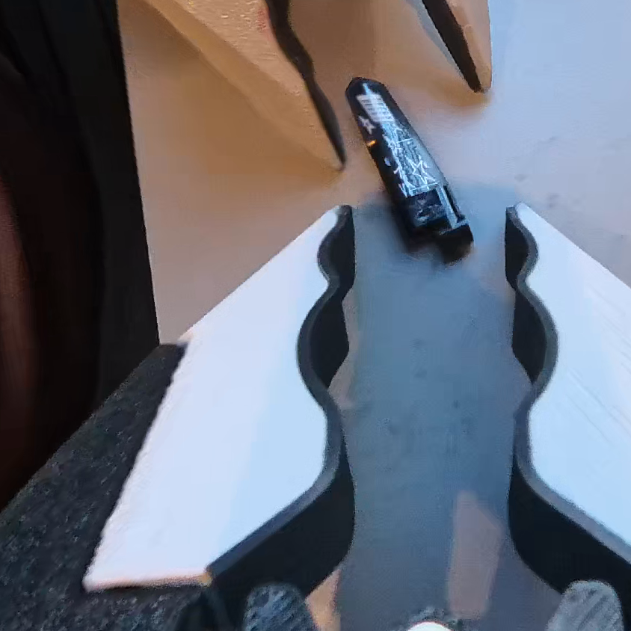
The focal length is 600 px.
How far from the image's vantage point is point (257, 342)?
0.097 meters

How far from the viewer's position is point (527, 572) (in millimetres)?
132

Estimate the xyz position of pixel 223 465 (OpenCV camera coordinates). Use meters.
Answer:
(-0.010, 0.018, 0.078)

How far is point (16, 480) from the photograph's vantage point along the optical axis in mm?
260

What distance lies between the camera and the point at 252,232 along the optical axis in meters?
0.169

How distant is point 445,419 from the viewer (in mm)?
144

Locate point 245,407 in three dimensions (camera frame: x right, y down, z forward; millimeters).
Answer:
(-8, 12, 86)

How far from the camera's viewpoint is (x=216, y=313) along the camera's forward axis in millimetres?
104

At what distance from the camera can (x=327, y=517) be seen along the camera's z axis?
2.90 inches

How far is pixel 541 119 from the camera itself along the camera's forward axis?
0.488ft

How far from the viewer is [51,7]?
0.323 m
